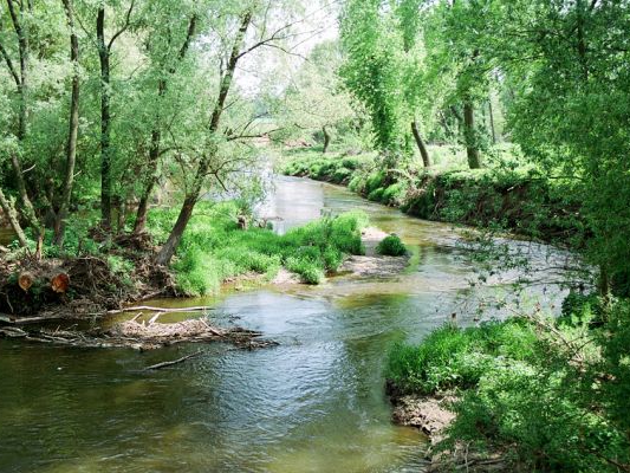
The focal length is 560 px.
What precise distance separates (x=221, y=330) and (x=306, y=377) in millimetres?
3158

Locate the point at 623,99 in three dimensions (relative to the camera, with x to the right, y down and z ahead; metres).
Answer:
(2.86, -1.27, 5.24)

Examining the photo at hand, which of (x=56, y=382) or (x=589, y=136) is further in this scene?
(x=56, y=382)

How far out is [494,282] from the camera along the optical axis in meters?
17.5

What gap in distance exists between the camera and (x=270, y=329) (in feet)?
45.0

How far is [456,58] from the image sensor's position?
1154 centimetres

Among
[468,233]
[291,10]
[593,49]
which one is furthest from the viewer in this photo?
[291,10]

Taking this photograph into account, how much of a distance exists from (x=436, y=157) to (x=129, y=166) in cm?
2677

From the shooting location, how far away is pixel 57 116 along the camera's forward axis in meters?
17.6

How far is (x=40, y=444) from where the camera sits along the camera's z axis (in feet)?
26.9

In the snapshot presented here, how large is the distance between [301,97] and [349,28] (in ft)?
23.5

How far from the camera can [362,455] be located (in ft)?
26.2

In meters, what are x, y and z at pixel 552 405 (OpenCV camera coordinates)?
(2.45, 1.74, 5.81)

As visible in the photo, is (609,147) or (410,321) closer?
(609,147)

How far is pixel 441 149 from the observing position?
4287 cm

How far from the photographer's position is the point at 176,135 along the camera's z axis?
16.1 m

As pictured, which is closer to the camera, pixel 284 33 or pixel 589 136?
pixel 589 136

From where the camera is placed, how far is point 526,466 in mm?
6189

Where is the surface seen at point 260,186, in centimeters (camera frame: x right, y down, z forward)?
(-172, -159, 1751)

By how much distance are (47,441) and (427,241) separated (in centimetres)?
1916

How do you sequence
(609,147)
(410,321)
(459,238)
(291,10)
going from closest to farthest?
(609,147), (410,321), (291,10), (459,238)

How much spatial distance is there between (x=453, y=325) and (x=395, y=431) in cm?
370

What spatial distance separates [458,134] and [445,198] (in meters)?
19.8
